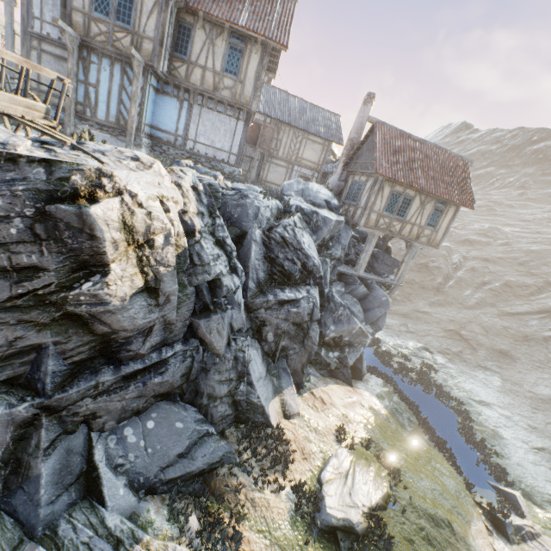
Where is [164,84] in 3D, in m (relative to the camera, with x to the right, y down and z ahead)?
(-5.74, -9.82, 14.19)

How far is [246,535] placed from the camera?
719 cm

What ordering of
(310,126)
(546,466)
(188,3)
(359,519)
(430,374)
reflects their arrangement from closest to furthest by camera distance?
1. (359,519)
2. (188,3)
3. (546,466)
4. (430,374)
5. (310,126)

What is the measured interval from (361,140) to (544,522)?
21404 mm

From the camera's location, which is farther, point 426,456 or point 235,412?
point 426,456

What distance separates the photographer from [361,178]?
17.6 m

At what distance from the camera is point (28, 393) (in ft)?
17.8

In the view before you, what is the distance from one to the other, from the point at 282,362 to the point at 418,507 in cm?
700

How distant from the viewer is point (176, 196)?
7066mm

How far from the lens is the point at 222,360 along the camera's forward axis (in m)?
8.62

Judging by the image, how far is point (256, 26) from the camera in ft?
43.4

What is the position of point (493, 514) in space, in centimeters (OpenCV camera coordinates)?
(923, 1010, 1165)

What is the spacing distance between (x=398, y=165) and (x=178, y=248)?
1440cm

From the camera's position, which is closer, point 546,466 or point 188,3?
point 188,3

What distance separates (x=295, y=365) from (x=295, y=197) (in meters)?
9.14

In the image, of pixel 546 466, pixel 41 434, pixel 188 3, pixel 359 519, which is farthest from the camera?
pixel 546 466

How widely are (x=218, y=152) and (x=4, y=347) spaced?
13.6 meters

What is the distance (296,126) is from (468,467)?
2659cm

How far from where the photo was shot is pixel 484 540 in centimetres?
1044

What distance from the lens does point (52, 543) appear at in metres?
5.48

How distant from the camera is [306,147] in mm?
25844

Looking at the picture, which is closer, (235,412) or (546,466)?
(235,412)

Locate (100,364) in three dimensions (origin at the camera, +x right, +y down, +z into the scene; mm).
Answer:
(-4081, 2076, 6418)
